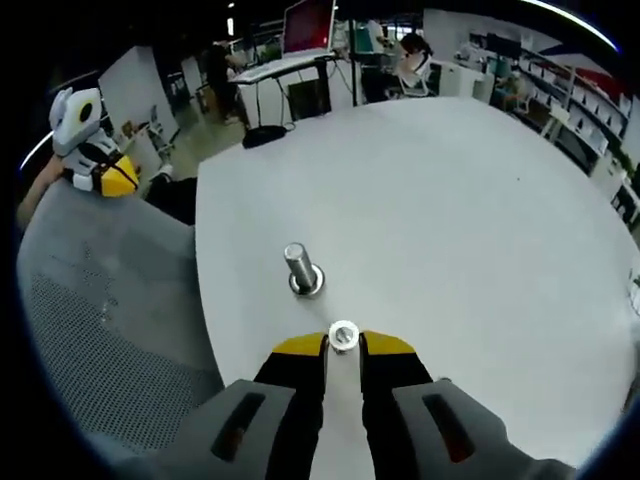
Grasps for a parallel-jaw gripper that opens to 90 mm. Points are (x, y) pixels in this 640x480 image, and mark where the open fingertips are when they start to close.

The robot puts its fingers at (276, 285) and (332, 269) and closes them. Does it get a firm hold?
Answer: Yes

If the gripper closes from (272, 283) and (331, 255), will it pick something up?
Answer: Yes

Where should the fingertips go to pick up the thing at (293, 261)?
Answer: [[283, 280], [323, 262]]

